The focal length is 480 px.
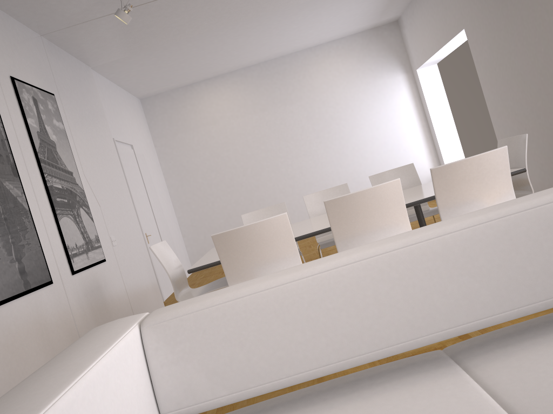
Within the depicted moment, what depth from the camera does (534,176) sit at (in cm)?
601

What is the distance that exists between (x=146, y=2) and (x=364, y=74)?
5.24 meters

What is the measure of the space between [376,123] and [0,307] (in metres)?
7.51

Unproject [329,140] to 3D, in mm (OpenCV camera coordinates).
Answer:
(1026, -1083, 9239)

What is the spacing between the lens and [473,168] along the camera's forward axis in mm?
2820

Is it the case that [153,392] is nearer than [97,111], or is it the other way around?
[153,392]

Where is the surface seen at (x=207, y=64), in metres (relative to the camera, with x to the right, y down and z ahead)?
(-1.20, -2.31, 8.35)

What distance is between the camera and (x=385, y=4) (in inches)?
314

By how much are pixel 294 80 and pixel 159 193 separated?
10.9 feet

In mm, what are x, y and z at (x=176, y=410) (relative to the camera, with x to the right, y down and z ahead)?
(-246, 526, 1177)

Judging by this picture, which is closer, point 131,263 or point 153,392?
point 153,392

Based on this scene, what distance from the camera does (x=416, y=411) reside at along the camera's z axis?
104 cm

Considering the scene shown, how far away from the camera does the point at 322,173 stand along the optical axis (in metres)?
9.25

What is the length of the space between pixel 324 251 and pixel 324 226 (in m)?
3.64

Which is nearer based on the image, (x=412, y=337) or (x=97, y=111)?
(x=412, y=337)

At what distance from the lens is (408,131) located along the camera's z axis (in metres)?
9.23

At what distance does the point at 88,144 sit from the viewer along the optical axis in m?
5.40

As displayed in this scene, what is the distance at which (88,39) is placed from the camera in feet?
17.8

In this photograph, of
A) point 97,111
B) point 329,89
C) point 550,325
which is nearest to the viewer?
point 550,325

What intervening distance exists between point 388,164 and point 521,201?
8163mm

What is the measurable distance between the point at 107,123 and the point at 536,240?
19.6ft

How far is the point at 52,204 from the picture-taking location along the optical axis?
411cm

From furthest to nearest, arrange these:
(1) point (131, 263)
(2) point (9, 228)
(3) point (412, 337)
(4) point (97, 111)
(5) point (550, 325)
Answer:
(4) point (97, 111) > (1) point (131, 263) > (2) point (9, 228) > (5) point (550, 325) > (3) point (412, 337)
